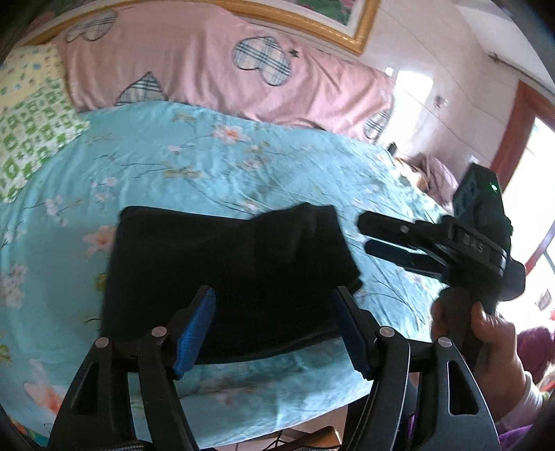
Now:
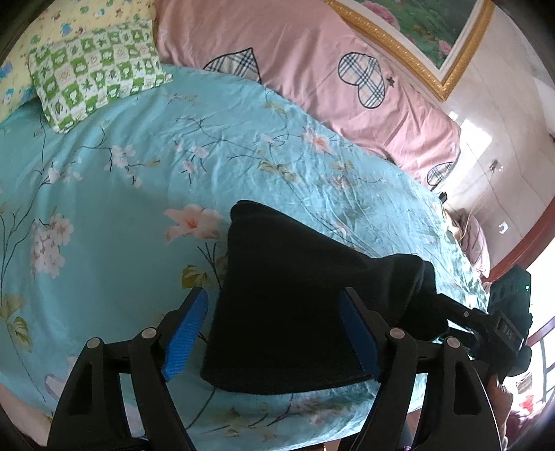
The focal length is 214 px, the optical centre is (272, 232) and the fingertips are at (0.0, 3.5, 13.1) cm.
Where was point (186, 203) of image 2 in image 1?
[99, 226]
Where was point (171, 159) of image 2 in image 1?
[88, 195]
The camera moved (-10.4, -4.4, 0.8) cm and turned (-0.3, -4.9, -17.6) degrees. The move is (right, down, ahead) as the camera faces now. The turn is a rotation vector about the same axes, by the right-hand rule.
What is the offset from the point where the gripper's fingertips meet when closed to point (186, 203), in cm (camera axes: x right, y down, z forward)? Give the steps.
Same point in image 1: (99, 226)
Lens distortion: too large to triangulate
Depth ~ 23.3 cm
Right of the camera ~ -10.0 cm
Down from the camera ~ -3.3 cm
From the fingertips = (right, down, depth) - fingertips = (-10.0, -3.3, 23.3) - (0.0, 3.5, 13.1) = (-10.0, -6.8, 10.2) cm
Between the fingers? no
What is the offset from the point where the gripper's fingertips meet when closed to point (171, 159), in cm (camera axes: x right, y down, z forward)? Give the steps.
Same point in image 1: (88, 195)
Lens distortion: too large to triangulate
Depth ~ 26.5 cm
Right of the camera ~ -14.3 cm
Down from the camera ~ -10.4 cm
From the fingertips = (right, down, depth) - fingertips = (-14.3, -10.4, 26.5) - (0.0, 3.5, 13.1) = (-14.3, -13.9, 13.4) cm
Between the fingers? no
